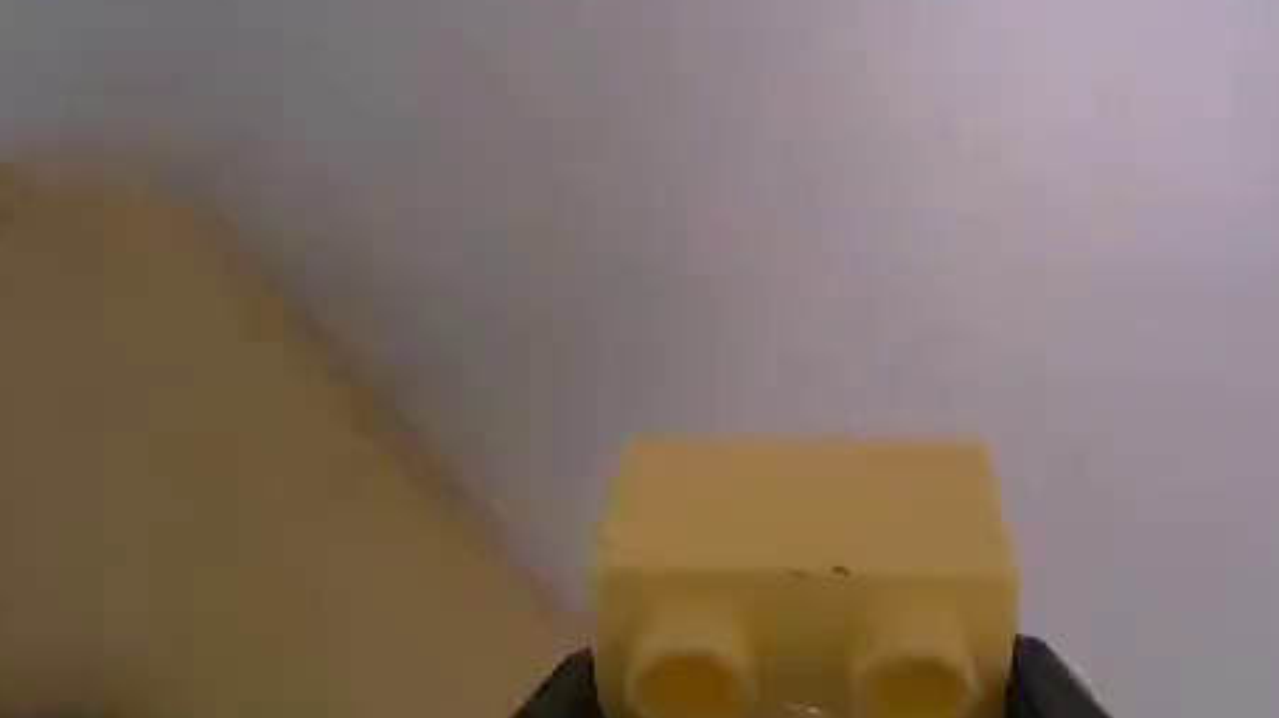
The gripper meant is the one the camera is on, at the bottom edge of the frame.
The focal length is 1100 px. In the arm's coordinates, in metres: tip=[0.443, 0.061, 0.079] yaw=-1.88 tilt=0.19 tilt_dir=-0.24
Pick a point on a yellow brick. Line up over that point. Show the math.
Yellow brick: pixel (806, 534)
Going straight down, the gripper lands at: (806, 705)
Offset right in the image ≈ 0.000 m
Offset up in the image ≈ 0.019 m
Image right, in the arm's axes = (cos(yaw), sin(yaw)) = (cos(-1.88), sin(-1.88)) = (-0.304, -0.953)
Image up, in the arm's axes = (-sin(yaw), cos(yaw)) = (0.953, -0.304)
Move = offset right · image right + offset up · image up = 0.000 · (-0.304, -0.953) + 0.019 · (0.953, -0.304) = (0.018, -0.006) m
Target = tip + move = (0.443, 0.061) + (0.018, -0.006) = (0.461, 0.055) m
Length of the move = √(0.018² + (-0.006)²) = 0.019 m
Lined up already (within 0.02 m)? 0.019 < 0.02, so yes
